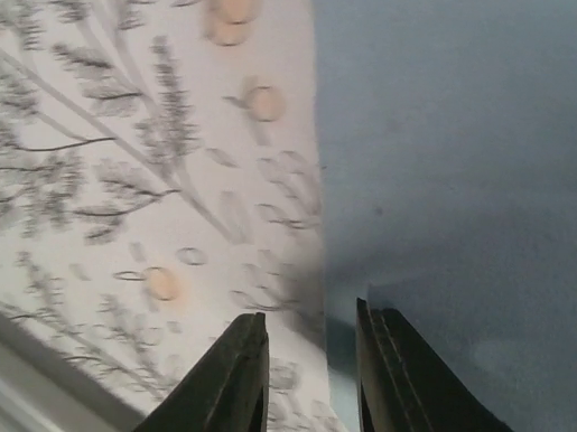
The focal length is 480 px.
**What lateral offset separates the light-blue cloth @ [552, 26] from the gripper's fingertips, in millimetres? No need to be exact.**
34mm right, approximately.

